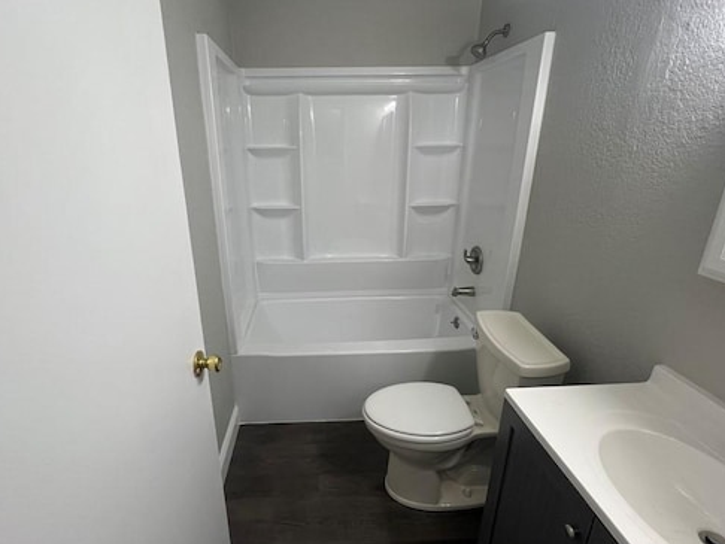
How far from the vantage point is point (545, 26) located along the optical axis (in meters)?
1.64

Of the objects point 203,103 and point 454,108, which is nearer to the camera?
point 203,103

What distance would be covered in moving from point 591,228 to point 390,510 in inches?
53.3

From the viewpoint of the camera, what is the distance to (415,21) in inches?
88.0

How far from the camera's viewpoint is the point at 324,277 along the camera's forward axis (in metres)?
2.71

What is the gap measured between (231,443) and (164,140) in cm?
159

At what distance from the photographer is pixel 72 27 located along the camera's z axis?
0.46 meters

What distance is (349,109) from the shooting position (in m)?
2.40

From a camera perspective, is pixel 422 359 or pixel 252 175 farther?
pixel 252 175

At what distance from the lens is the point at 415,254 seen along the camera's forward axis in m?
2.77

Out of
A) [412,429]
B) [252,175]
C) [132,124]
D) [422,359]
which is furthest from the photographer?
[252,175]

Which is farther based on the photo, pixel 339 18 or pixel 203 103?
pixel 339 18

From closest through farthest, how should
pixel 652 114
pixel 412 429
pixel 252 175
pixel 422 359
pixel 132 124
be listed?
pixel 132 124
pixel 652 114
pixel 412 429
pixel 422 359
pixel 252 175

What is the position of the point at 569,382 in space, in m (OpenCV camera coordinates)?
(0.76, 0.41, 1.48)

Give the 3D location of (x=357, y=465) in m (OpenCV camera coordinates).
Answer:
(-0.04, 0.93, 1.80)

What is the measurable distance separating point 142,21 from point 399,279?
7.50 ft

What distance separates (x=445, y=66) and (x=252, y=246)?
1680mm

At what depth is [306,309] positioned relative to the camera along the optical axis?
2.69 metres

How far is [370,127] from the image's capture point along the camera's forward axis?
2.45m

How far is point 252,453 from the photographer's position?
1825 millimetres

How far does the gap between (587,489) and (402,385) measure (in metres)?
0.92

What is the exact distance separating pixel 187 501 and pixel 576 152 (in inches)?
64.6

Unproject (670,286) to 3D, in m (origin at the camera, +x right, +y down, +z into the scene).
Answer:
(0.83, 0.04, 1.11)
